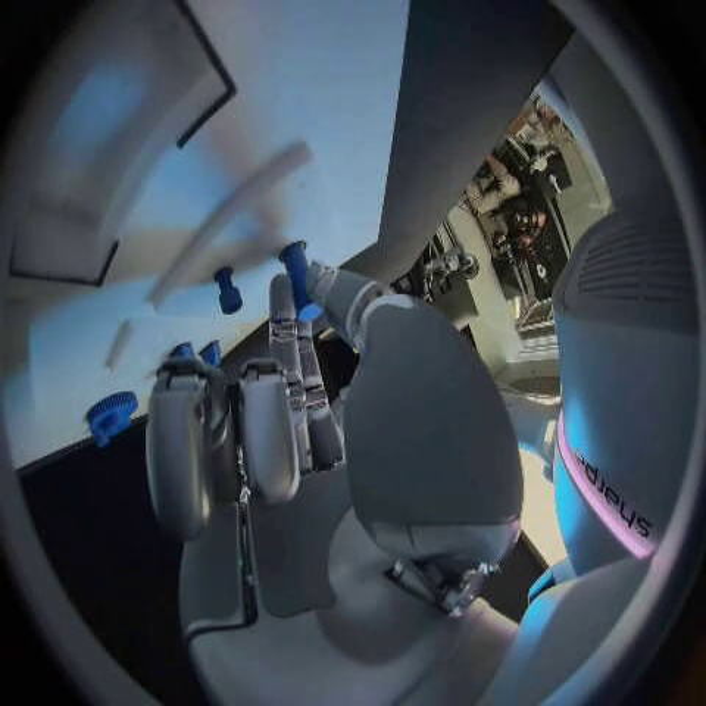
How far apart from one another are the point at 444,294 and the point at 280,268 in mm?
1658

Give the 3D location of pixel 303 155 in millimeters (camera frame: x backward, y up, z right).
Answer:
(-70, 70, -19)

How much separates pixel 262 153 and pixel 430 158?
0.133 m

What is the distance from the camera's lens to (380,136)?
0.083 metres

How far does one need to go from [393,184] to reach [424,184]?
4.9 centimetres

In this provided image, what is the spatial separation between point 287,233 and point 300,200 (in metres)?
0.022

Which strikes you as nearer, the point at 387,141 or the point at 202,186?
the point at 202,186

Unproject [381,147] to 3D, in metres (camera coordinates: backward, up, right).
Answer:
(-0.092, 0.096, 0.020)

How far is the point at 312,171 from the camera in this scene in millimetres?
80

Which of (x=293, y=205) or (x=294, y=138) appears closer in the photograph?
(x=294, y=138)

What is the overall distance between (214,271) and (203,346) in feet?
0.326

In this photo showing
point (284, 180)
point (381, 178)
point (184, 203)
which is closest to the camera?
point (184, 203)

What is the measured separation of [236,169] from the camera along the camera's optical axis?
58 millimetres

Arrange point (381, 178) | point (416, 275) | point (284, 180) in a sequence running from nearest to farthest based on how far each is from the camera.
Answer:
point (284, 180)
point (381, 178)
point (416, 275)

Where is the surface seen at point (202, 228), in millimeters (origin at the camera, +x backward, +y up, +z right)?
(-69, 45, -65)

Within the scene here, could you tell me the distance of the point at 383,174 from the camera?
117mm

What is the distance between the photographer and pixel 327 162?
8.3 cm

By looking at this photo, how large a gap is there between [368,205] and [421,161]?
0.173 ft

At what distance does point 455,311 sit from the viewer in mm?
1520

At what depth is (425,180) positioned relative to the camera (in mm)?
151

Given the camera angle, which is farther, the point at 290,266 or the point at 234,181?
the point at 290,266

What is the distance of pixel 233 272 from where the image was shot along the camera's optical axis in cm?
10.8

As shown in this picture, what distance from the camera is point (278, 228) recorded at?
0.103 meters
